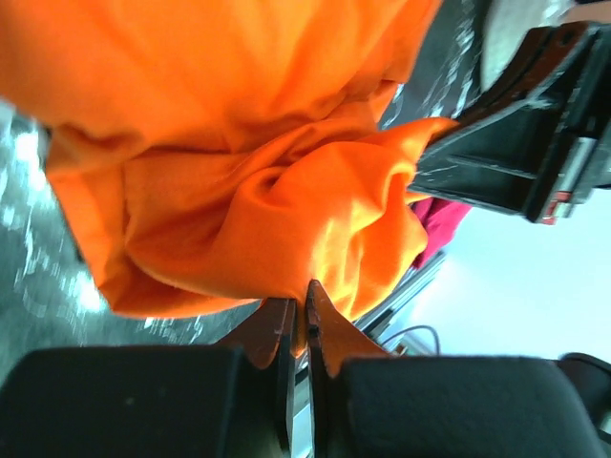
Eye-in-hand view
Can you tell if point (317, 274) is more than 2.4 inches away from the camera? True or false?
True
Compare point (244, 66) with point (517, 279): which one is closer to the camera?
Point (244, 66)
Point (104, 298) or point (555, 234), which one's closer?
Point (104, 298)
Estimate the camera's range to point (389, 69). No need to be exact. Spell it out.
Nine inches
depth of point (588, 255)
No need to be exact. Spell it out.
Twenty-five inches
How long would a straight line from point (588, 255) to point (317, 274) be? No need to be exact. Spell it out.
Twenty-eight inches
